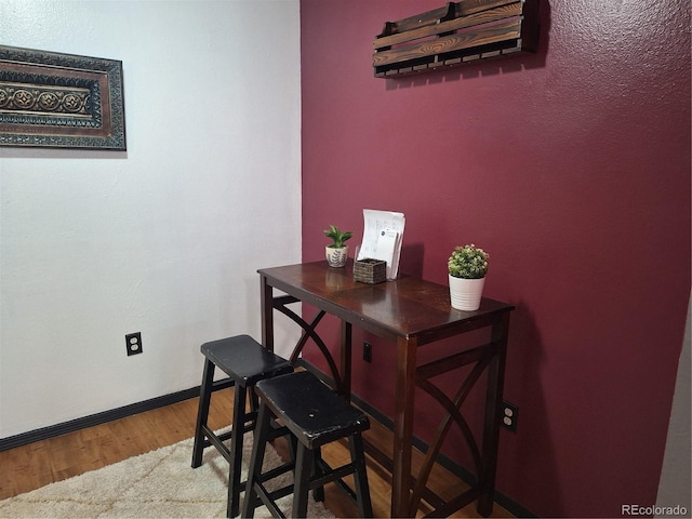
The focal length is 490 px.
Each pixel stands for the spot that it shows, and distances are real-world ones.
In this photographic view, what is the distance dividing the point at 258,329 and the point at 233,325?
0.60ft

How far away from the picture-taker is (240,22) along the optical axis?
2.63 metres

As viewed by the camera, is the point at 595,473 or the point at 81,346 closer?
the point at 595,473

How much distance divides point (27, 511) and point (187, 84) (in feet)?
6.66

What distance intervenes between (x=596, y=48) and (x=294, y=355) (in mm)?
1868

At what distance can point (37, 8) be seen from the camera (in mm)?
2094

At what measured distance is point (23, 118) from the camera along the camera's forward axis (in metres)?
2.12

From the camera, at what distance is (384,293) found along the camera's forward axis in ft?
6.20

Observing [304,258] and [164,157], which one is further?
[304,258]

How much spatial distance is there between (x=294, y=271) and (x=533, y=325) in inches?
40.9

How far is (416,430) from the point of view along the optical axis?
2332mm

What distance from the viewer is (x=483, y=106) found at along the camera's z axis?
1850mm

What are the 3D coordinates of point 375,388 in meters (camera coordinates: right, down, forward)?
(0.16, 0.68, 2.56)

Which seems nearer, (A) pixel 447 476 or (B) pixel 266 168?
(A) pixel 447 476

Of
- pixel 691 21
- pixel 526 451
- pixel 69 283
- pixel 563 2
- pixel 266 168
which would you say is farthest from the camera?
pixel 266 168

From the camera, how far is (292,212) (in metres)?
3.00

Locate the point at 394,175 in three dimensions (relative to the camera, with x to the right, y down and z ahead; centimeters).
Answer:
(23, -39, 229)

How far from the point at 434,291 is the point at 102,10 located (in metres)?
1.97

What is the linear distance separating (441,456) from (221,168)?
6.11 feet

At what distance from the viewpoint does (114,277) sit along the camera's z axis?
2465 millimetres

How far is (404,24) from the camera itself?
202cm

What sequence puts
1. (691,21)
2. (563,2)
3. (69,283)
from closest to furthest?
(691,21) → (563,2) → (69,283)

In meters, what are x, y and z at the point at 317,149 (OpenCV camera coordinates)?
(-0.17, -0.63, 2.81)
